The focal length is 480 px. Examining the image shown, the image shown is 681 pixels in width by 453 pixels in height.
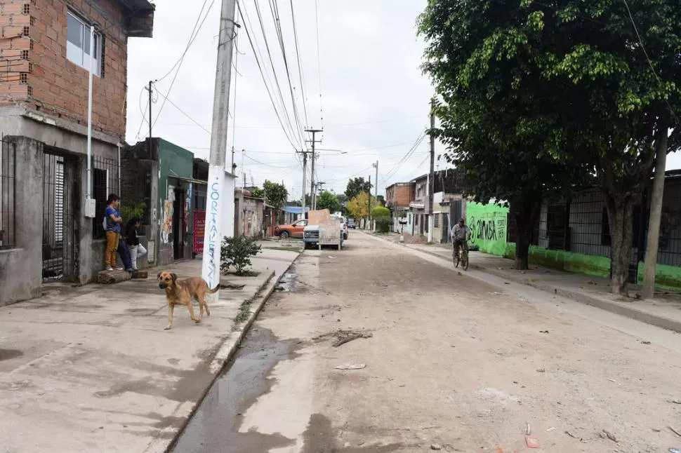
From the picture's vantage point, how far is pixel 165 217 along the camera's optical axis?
13.7 meters

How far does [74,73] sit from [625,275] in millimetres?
12682

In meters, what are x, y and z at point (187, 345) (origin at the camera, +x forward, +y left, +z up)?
(5.88, 1.88, -1.47)

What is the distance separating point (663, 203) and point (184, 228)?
1389cm

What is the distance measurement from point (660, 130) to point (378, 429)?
974 cm

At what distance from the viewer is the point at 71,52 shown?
984cm

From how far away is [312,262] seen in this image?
62.1 feet

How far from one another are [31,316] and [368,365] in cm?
476

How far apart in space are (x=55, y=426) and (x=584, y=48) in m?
9.60

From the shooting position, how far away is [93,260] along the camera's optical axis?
10.0 m

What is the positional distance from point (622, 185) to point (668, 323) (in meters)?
3.77

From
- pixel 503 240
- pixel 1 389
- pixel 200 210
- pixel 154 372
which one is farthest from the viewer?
pixel 503 240

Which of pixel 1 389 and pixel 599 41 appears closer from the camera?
pixel 1 389

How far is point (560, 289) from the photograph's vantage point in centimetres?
1184

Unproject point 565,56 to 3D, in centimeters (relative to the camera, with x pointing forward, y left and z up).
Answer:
(891, -420, 318)

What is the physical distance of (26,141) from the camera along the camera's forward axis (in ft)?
24.8

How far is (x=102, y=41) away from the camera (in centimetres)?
1120

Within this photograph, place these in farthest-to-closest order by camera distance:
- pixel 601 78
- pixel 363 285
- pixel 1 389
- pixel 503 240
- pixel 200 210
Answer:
pixel 503 240
pixel 200 210
pixel 363 285
pixel 601 78
pixel 1 389

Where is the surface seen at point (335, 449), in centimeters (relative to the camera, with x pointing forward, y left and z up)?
(351, 3, -164)

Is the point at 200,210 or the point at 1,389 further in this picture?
the point at 200,210

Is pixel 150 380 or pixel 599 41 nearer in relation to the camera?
pixel 150 380

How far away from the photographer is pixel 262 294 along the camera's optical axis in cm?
1020

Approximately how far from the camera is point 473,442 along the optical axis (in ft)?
11.8
